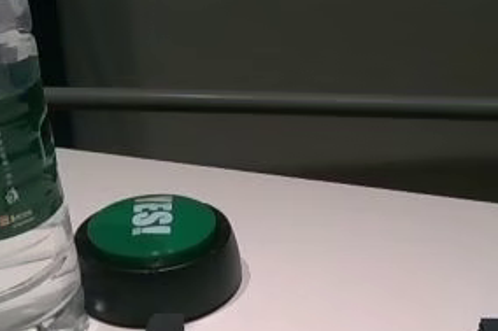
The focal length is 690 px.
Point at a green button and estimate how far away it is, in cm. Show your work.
Pixel: (153, 230)
Opposite edges: (88, 230), (214, 230)
Size in the image = 214 − 88 = 126 px
Real size ≈ 6.3 cm
Depth = focal length × real size / size in the image = 690 × 6.3 / 126 = 34.5 cm
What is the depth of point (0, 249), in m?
0.27
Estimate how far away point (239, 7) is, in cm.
88.9
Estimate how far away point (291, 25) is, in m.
0.89
